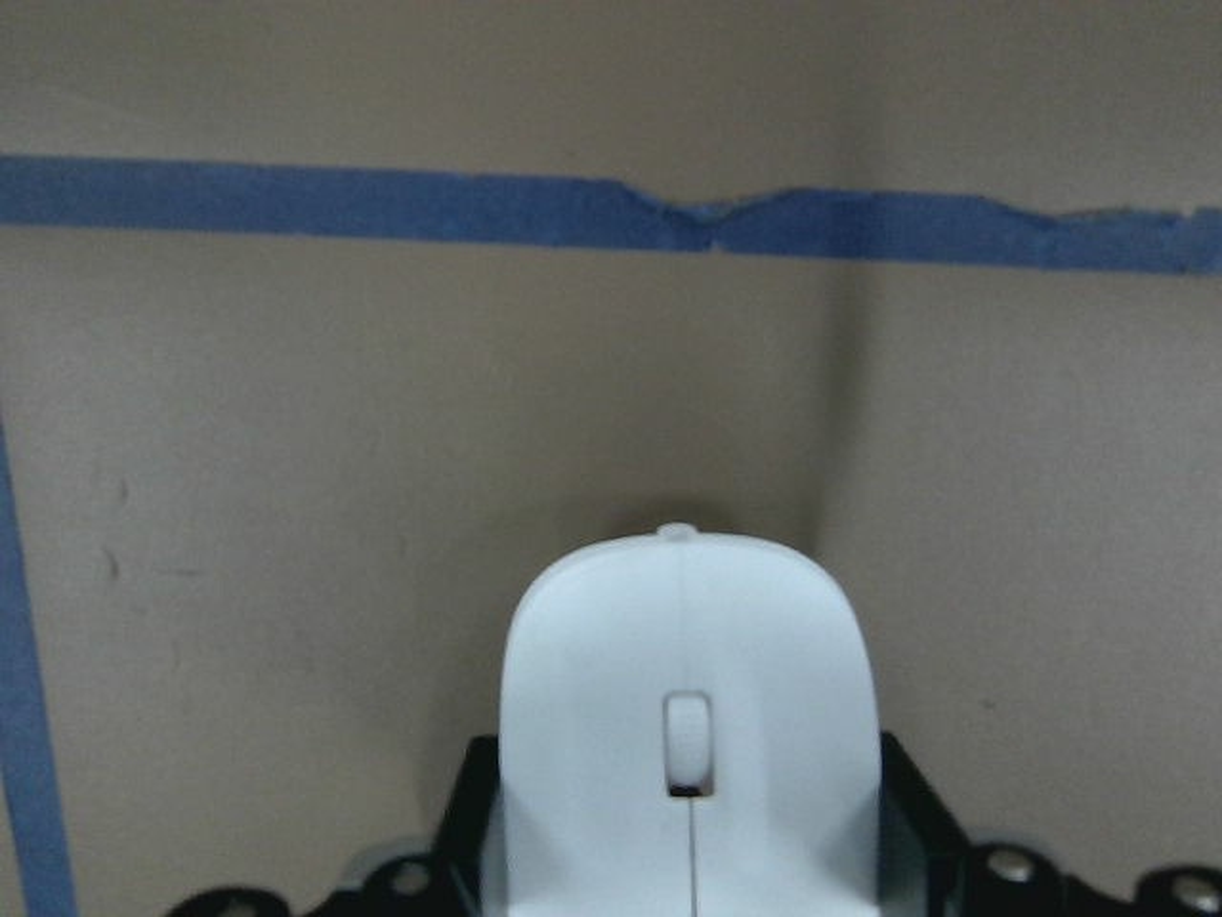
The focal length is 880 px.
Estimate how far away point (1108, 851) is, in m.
0.163
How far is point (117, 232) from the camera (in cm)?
13.2
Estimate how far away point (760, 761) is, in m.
0.134
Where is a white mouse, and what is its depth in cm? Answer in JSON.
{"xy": [690, 717], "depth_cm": 13.4}
